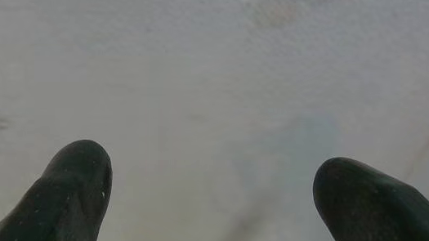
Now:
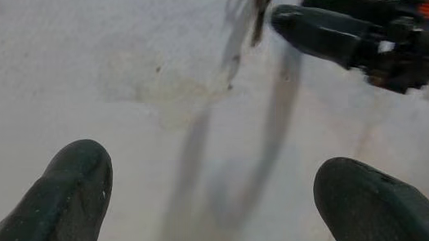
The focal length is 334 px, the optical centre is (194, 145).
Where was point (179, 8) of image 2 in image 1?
out of view
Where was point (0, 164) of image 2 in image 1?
[92, 41]
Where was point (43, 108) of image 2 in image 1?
out of view
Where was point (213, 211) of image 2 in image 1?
[291, 133]
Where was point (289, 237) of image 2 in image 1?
hidden
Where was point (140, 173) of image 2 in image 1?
[227, 75]
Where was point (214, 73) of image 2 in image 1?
out of view
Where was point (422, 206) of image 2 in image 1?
on the gripper
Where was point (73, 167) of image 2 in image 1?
on the gripper
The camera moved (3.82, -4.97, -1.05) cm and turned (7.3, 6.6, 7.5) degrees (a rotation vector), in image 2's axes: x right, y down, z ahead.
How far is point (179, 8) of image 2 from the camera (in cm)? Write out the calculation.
Same point in image 1: out of view, so can't triangulate
Estimated depth ≈ 24.1 cm
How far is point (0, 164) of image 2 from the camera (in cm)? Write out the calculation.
Same point in image 1: (92, 41)
Lens distortion: small
Corrected for the turn = (92, 41) rotated by (-7.3, -6.6, -7.5) degrees = (42, 99)
Parallax in y = 99 - 164 = -65 px
Pixels from centre = 99 - 145 = -46 px
Depth = (focal length * move down - pixels from centre * move ahead) / parallax = (334 * (-4.97) - (-46) * (-1.05)) / (-65) = (-1659.98 - 48.3) / (-65) = -1708.28 / (-65) = 26.3 cm
